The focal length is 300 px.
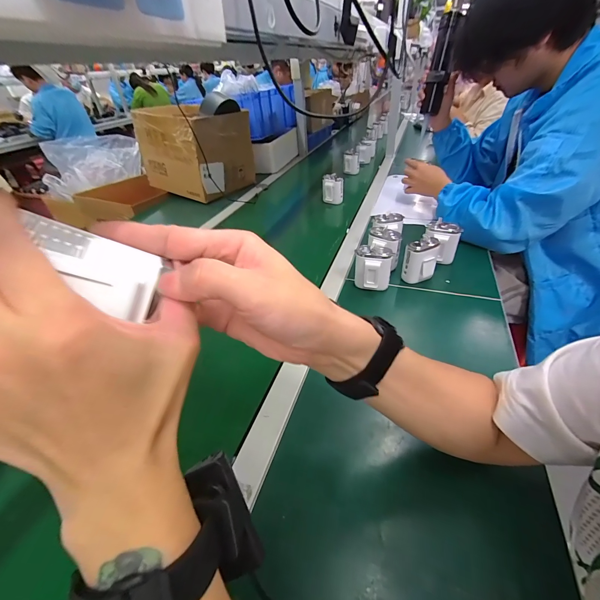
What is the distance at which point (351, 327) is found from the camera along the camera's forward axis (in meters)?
0.20

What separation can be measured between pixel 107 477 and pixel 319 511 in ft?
0.85

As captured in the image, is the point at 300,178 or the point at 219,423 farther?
the point at 300,178

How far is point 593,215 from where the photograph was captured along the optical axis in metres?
0.67

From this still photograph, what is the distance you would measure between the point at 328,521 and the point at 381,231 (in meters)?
0.51

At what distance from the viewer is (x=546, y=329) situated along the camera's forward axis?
767mm

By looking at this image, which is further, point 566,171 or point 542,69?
point 542,69

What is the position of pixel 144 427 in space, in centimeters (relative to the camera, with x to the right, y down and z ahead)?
(-7.5, 6.2, 14.4)

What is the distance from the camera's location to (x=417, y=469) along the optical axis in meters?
0.36

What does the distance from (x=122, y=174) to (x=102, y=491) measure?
5.173ft

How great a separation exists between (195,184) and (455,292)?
2.957ft

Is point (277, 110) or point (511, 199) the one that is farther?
point (277, 110)

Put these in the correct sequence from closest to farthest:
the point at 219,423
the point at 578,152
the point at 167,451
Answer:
the point at 167,451
the point at 219,423
the point at 578,152

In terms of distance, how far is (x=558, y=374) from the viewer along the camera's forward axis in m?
0.24

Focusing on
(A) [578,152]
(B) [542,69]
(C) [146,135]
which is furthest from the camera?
(C) [146,135]

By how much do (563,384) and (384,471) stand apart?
21.6 cm

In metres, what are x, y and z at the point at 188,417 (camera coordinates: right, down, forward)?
(-0.138, 0.146, 0.370)

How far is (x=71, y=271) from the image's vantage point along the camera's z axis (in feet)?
0.47

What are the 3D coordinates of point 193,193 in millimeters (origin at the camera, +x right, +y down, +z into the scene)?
(-383, -383, 1078)

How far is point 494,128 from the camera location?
0.93 meters

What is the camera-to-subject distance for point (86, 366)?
0.12m

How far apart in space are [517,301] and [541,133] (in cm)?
38.7

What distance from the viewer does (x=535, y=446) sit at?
260 millimetres
